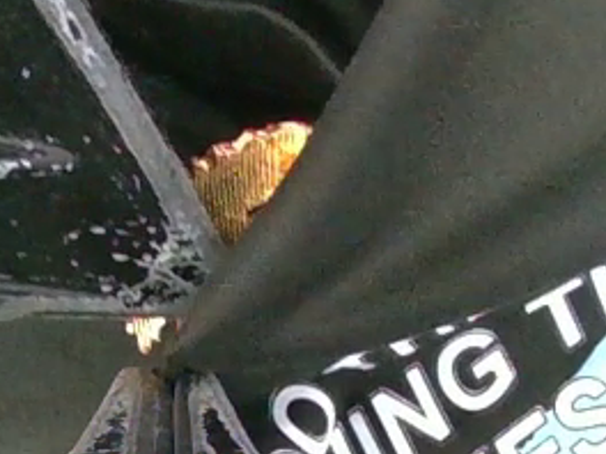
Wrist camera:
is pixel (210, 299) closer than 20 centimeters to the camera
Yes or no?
yes

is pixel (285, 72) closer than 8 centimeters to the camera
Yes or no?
no

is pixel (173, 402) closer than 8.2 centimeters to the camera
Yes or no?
no

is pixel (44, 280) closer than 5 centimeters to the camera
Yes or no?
no

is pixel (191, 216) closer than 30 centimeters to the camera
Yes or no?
yes

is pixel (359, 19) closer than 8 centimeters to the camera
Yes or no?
no

